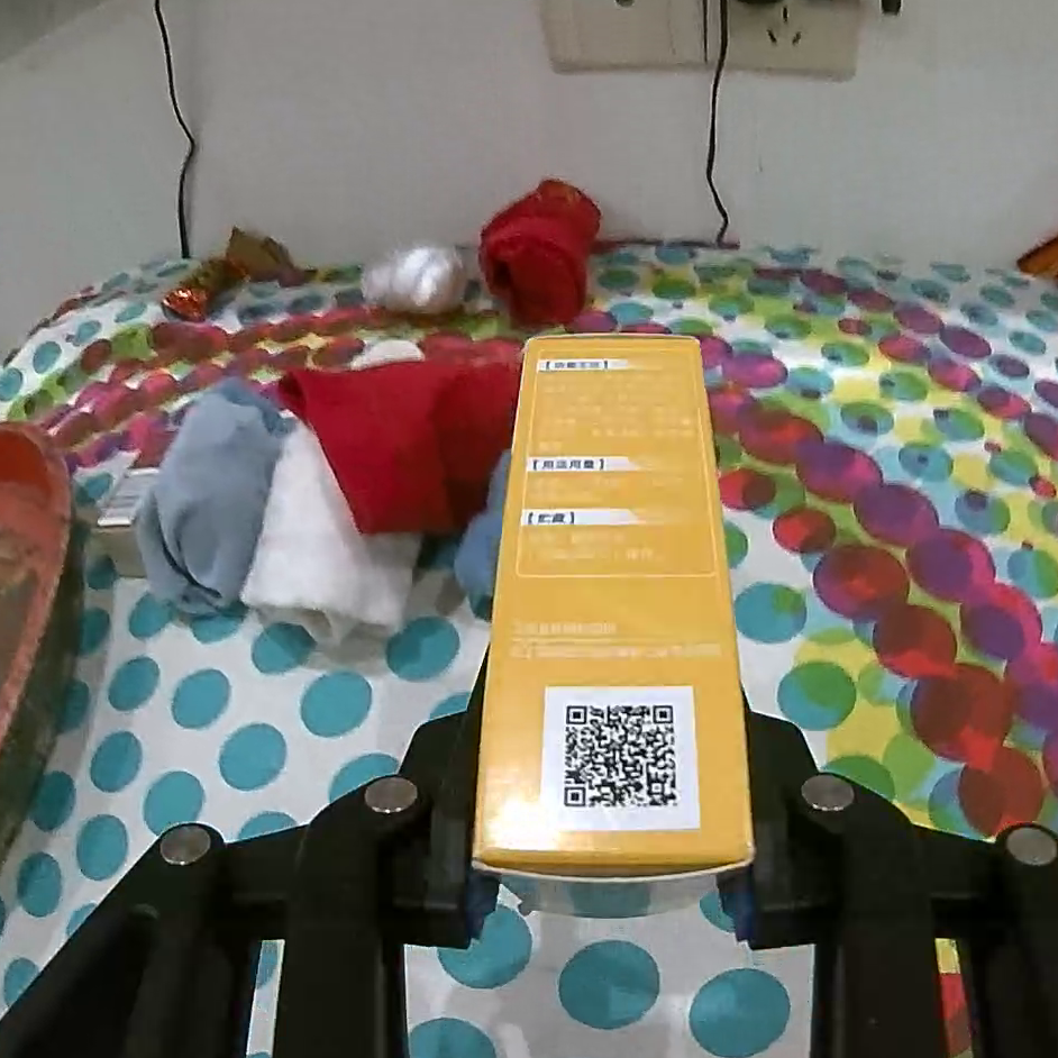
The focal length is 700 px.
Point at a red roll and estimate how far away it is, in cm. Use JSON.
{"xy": [538, 254], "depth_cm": 32.3}
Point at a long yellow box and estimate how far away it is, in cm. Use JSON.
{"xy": [611, 580], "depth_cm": 8.7}
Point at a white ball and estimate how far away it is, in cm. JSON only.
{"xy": [415, 276], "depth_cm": 33.7}
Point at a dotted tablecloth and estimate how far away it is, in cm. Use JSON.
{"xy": [1004, 625], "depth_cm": 20.4}
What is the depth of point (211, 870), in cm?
6.0
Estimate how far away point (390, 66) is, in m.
0.321
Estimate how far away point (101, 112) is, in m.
0.346
